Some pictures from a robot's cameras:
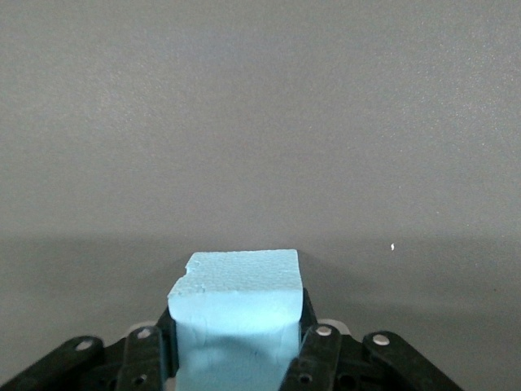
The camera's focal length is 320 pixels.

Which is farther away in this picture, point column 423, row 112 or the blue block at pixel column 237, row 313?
Point column 423, row 112
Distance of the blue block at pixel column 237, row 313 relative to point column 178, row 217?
0.069 meters
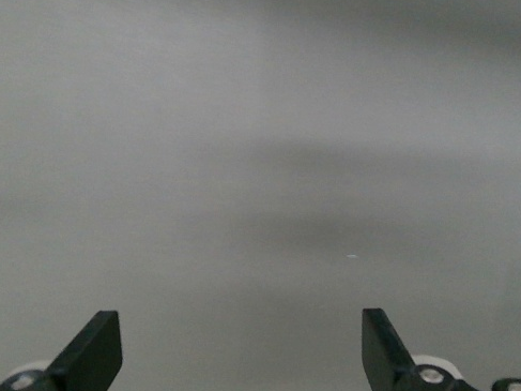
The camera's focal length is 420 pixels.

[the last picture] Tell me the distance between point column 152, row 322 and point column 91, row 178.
0.197 meters
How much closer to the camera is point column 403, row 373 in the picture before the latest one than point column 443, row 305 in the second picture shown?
0.459 meters
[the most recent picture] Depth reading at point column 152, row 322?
0.533 meters
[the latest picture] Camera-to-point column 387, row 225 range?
0.511 meters
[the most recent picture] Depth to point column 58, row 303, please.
0.519 meters
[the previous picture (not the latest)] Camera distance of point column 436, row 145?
0.167 meters
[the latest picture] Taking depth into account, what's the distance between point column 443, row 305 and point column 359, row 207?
0.186 meters
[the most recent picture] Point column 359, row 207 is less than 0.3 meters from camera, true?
No
